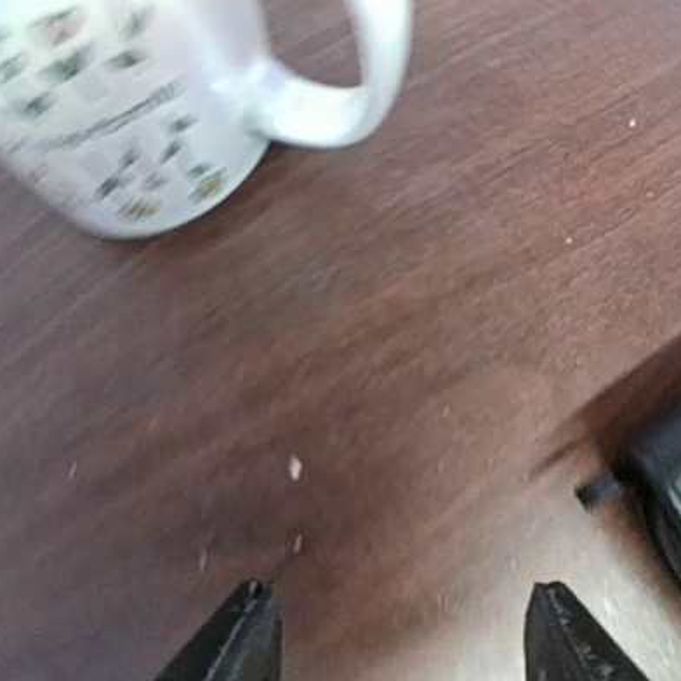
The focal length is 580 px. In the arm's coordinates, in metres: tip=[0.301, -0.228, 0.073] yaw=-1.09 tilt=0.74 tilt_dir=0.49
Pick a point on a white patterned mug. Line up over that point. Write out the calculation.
White patterned mug: pixel (75, 14)
Going straight down, the gripper lands at: (403, 568)
Offset right in the image: about -0.060 m
Offset up in the image: about 0.098 m
Image right, in the arm's axes = (cos(yaw), sin(yaw)) = (cos(-1.09), sin(-1.09)) = (0.462, -0.887)
Image up, in the arm's axes = (-sin(yaw), cos(yaw)) = (0.887, 0.462)
Move = offset right * image right + offset up * image up = -0.060 * (0.462, -0.887) + 0.098 * (0.887, 0.462) = (0.059, 0.098) m
Target = tip + move = (0.301, -0.228) + (0.059, 0.098) = (0.360, -0.130) m
Length of the move = sqrt(0.059^2 + 0.098^2) = 0.114 m
Lined up to begin with (within 0.02 m)? 0.114 >= 0.02, so no
